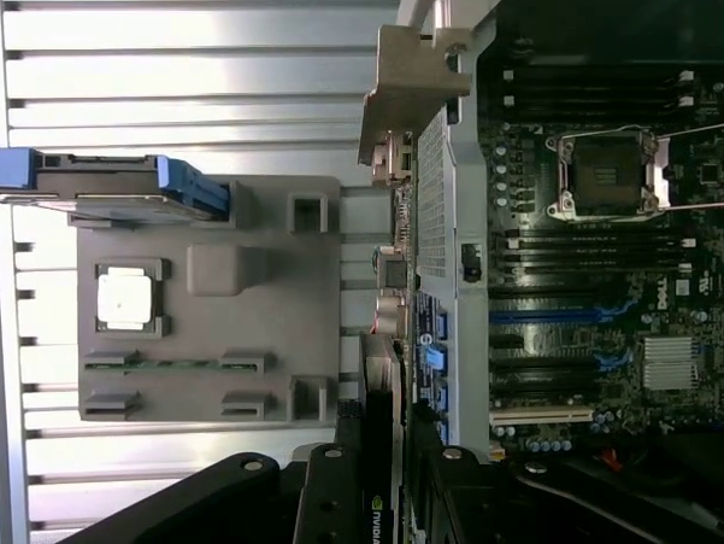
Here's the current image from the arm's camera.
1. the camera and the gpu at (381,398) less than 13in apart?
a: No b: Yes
b
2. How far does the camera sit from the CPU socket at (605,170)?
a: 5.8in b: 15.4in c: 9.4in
b
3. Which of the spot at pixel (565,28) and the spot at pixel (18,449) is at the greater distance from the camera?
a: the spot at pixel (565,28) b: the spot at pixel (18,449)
b
